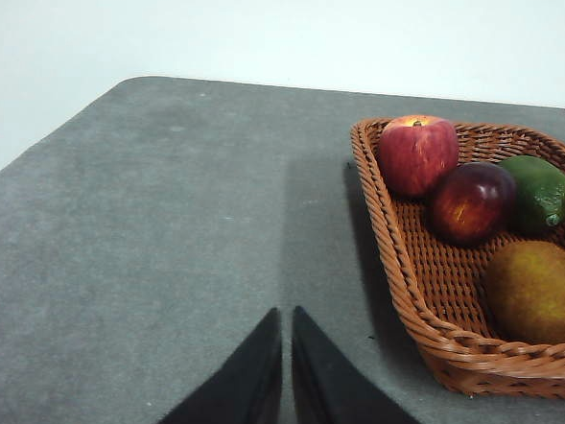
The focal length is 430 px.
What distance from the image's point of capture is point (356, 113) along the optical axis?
2.058 ft

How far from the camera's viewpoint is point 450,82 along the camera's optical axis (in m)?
0.702

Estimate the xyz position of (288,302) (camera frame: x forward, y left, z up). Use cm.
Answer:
(29.3, -0.4, -6.1)

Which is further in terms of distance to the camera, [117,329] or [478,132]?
[478,132]

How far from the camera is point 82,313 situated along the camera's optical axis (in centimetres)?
27.6

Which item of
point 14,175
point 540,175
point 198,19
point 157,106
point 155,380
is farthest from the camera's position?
point 198,19

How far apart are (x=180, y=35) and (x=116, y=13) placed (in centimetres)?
9.6

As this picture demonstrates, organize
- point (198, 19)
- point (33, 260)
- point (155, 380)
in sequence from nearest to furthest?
point (155, 380)
point (33, 260)
point (198, 19)

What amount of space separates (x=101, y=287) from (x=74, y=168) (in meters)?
0.189

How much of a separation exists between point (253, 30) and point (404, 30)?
0.228m

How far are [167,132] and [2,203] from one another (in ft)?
0.658

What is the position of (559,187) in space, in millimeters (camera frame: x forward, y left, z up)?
(333, -212, 19)

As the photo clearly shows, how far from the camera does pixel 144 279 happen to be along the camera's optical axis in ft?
1.002

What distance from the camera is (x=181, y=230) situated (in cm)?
35.8

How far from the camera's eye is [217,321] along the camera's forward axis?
10.86 inches

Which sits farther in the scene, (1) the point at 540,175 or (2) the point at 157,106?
(2) the point at 157,106

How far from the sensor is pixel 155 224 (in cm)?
36.3

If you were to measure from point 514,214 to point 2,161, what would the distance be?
31.27 inches

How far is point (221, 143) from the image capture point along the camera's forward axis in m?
0.510

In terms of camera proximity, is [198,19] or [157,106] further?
[198,19]

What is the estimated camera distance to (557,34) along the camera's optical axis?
652mm

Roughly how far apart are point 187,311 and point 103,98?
1.491ft

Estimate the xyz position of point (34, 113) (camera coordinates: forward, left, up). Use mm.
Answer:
(732, 412, 163)
